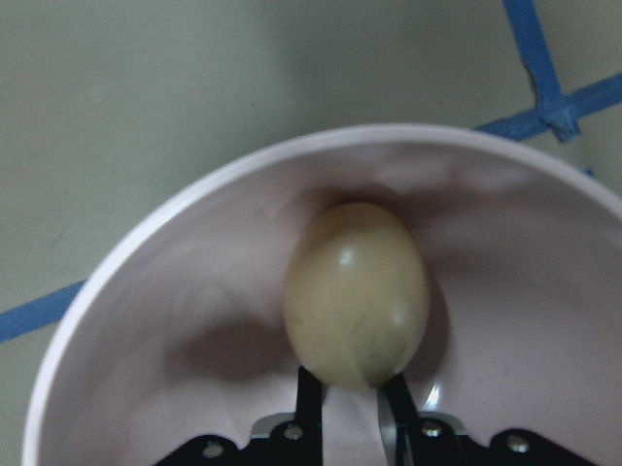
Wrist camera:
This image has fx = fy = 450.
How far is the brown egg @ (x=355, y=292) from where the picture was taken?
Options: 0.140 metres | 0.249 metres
0.140 metres
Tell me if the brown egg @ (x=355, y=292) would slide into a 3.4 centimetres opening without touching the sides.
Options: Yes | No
No
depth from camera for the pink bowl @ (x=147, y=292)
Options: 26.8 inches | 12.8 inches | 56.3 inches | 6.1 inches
6.1 inches
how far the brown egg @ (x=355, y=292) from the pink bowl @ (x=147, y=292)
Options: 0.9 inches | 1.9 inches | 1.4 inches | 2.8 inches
2.8 inches
